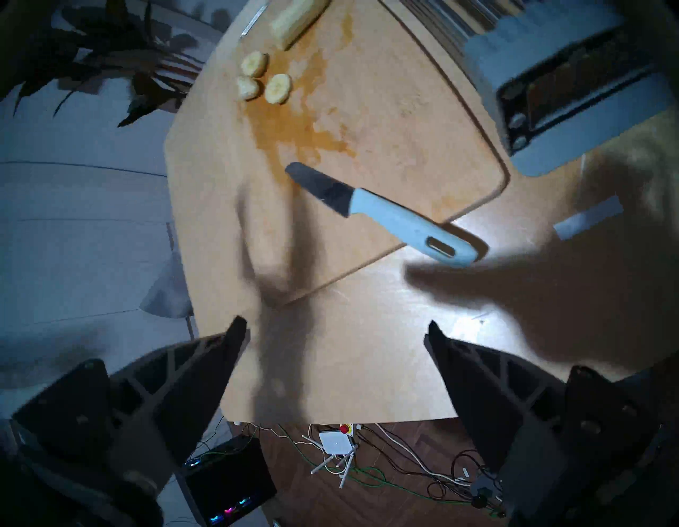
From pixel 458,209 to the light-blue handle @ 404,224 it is 4 centimetres.
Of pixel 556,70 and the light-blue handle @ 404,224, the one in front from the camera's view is pixel 556,70.
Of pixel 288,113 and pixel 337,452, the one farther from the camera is pixel 337,452.
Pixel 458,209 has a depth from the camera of 16 centimetres.
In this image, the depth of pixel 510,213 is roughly 16 centimetres.
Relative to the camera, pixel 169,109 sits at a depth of 130 centimetres.
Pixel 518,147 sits 15 centimetres from the camera.
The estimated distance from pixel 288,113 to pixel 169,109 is 155 centimetres.
